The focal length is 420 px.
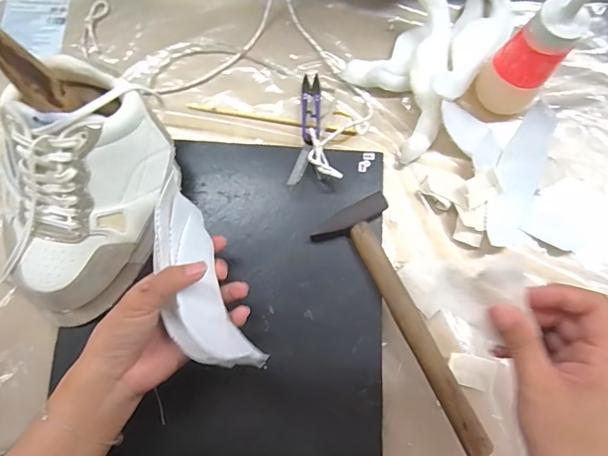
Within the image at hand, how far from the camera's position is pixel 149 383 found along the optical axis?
0.323 metres

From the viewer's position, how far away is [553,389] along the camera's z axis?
0.239 metres

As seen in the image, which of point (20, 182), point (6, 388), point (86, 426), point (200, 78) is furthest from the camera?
point (200, 78)

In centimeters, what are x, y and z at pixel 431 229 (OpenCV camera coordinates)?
(13.7, 0.2, 45.0)

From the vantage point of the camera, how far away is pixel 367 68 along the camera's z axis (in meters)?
0.470

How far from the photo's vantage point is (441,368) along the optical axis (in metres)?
0.385

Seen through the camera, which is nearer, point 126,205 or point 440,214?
point 126,205

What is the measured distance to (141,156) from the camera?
0.367 metres

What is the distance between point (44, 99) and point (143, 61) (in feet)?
0.636

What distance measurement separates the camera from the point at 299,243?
41.9 cm

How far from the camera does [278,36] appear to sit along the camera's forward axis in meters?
0.504

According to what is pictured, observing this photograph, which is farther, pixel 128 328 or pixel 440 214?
pixel 440 214

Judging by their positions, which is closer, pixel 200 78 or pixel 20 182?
pixel 20 182

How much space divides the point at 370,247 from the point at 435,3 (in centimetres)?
27.9

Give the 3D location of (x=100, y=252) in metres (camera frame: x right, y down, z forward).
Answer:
(-0.178, 0.021, 0.373)

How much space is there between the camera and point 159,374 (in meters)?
0.326

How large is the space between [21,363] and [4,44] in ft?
0.950

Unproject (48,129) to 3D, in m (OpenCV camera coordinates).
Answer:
(-0.202, -0.078, 0.337)

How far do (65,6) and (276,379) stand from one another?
1.621 feet

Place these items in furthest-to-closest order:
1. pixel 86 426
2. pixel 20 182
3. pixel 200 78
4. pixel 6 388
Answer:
pixel 200 78 → pixel 6 388 → pixel 20 182 → pixel 86 426

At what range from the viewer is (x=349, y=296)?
40.7 cm

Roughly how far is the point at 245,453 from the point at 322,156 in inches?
11.34

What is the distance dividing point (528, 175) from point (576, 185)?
62 mm
